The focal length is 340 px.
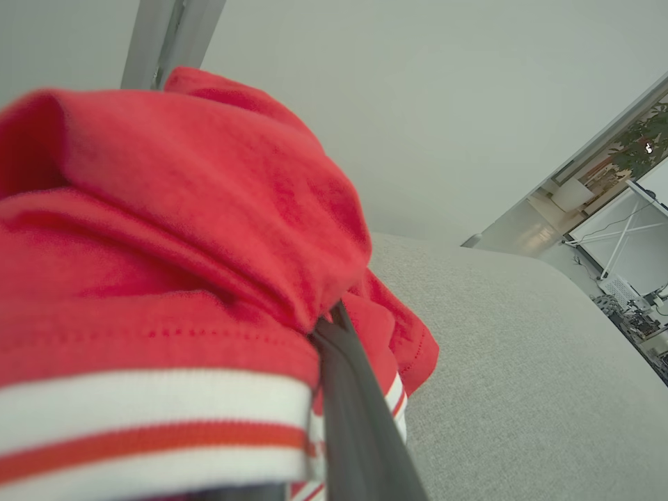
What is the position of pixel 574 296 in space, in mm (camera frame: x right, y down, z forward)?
(454, 88, 690)

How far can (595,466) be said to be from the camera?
1.015 ft

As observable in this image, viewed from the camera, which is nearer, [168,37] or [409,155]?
[168,37]

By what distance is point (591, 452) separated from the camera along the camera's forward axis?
322mm

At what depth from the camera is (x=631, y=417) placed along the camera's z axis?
0.434 metres

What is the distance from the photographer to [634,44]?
72.2 cm

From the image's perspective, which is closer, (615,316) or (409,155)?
(409,155)

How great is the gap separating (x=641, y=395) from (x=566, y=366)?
208 mm

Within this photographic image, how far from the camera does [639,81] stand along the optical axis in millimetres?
830

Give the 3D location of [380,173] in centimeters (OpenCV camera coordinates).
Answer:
(9.3, -15.4, 70.2)

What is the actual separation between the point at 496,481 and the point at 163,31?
0.517m

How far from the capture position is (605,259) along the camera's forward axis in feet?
10.179

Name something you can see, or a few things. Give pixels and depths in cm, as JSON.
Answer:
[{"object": "seat", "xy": [510, 361], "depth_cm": 34.9}]

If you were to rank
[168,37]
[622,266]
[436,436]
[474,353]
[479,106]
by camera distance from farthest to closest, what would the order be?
[622,266], [479,106], [168,37], [474,353], [436,436]

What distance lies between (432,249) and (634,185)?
344.5 cm

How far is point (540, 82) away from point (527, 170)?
0.285 metres

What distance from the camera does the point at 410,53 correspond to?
1.714 ft

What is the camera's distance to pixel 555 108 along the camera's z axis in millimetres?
773
